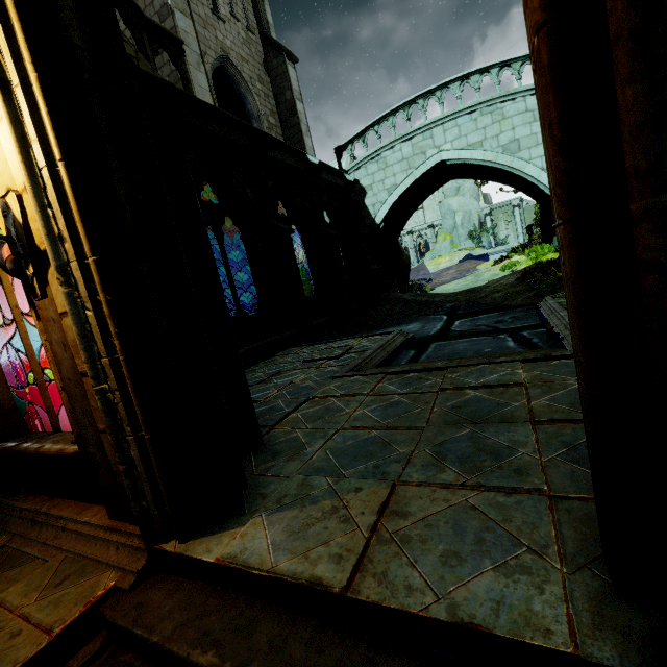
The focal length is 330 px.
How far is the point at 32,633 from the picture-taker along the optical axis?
5.78 ft

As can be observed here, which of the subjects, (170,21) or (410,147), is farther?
(410,147)

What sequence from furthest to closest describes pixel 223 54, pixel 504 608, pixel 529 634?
pixel 223 54, pixel 504 608, pixel 529 634

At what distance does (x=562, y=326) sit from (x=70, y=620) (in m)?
6.13

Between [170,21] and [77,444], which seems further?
[170,21]

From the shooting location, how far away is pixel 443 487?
196 cm

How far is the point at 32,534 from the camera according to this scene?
2672 millimetres

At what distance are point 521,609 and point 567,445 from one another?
1212 mm

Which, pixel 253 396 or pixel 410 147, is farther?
pixel 410 147

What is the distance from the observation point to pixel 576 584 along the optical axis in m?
1.25

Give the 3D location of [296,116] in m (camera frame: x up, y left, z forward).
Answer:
(10.20, 1.74, 15.65)

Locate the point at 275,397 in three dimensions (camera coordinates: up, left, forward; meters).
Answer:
(-0.90, 0.81, 4.69)

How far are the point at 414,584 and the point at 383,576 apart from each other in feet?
0.46

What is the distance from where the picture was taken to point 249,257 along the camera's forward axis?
9352mm

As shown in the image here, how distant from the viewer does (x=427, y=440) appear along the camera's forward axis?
2520mm

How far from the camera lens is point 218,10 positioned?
13281mm

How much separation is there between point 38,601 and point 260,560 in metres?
1.45

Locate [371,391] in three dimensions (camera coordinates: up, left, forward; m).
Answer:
(-0.69, -0.45, 3.98)

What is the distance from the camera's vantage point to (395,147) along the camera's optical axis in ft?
46.4

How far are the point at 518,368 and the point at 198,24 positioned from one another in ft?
52.5

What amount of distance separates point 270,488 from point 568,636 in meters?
1.78

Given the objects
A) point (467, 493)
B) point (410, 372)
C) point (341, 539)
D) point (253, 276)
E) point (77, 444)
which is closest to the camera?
point (341, 539)

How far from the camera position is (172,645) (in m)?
1.55
